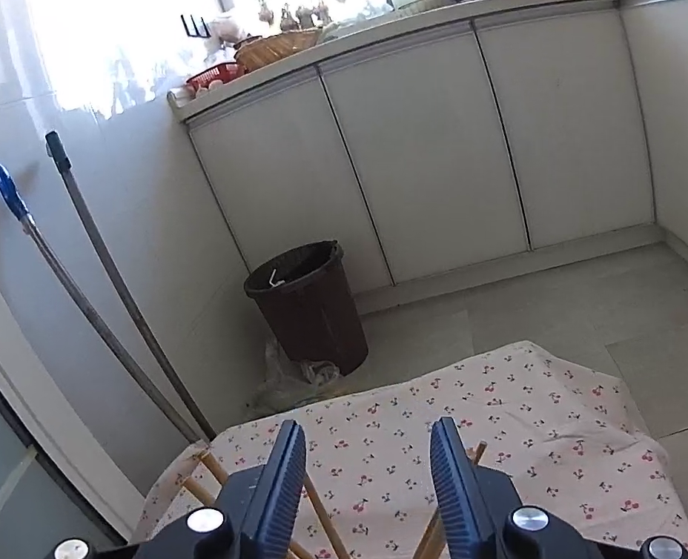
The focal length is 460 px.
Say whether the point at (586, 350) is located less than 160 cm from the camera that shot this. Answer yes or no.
Yes

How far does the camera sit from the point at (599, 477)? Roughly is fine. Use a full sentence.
The scene depth at the point at (599, 477) is 36 cm.

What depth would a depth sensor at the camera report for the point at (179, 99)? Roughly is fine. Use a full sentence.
The z-distance from the camera to the point at (179, 99) is 114 cm.

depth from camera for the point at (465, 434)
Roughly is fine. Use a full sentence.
The image puts the point at (465, 434) at a depth of 47 cm.

